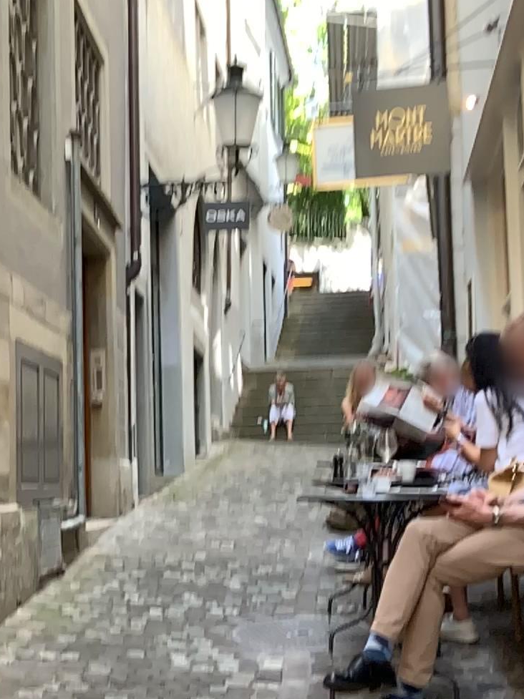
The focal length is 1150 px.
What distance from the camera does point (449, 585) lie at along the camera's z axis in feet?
12.4

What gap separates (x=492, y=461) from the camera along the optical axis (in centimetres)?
486

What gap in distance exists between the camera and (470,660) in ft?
14.7

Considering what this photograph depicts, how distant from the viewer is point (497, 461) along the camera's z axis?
4814 millimetres

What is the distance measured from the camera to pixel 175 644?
491 cm
